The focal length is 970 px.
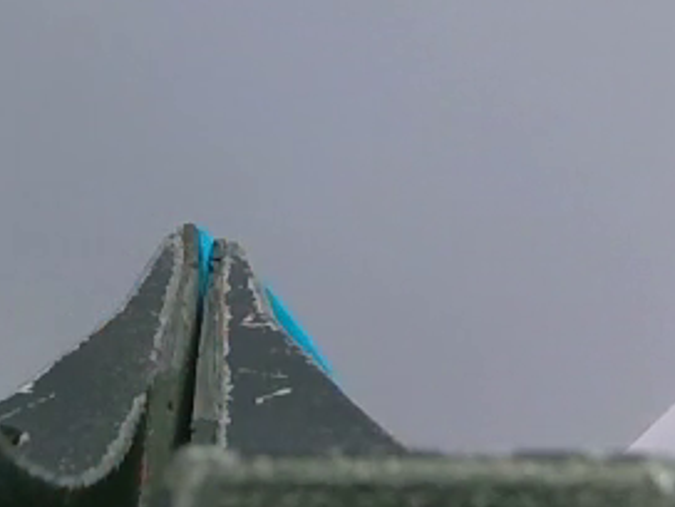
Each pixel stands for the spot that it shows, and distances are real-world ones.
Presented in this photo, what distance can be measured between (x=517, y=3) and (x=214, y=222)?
29.8 centimetres

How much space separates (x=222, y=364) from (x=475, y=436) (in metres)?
0.978

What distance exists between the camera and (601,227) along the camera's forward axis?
914 millimetres

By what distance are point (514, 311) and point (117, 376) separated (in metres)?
0.881

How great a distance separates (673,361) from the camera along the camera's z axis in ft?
3.455

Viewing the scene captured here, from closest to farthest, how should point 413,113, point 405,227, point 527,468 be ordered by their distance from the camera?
point 527,468, point 413,113, point 405,227

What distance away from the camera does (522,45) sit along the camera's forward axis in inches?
30.50

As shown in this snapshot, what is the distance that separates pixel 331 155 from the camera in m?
0.793

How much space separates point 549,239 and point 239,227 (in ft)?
0.949

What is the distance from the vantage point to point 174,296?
115 millimetres

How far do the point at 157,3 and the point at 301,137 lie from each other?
6.49 inches

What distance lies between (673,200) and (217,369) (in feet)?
2.891

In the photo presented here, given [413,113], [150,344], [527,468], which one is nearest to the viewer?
[527,468]

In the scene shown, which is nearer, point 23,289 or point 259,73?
point 259,73

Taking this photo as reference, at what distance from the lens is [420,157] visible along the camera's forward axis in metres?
0.817

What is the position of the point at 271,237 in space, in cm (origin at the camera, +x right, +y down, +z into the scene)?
(-5.7, -1.5, 82.8)

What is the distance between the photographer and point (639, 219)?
91.9 centimetres

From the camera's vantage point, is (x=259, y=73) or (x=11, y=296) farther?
(x=11, y=296)

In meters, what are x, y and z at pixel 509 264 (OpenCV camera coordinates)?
(0.156, 0.008, 0.914)

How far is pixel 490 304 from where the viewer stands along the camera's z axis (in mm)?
937

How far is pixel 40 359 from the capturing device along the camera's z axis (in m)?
0.841

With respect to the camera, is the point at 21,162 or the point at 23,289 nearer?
the point at 21,162

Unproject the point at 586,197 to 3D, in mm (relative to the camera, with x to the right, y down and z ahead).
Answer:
(220, -52, 887)
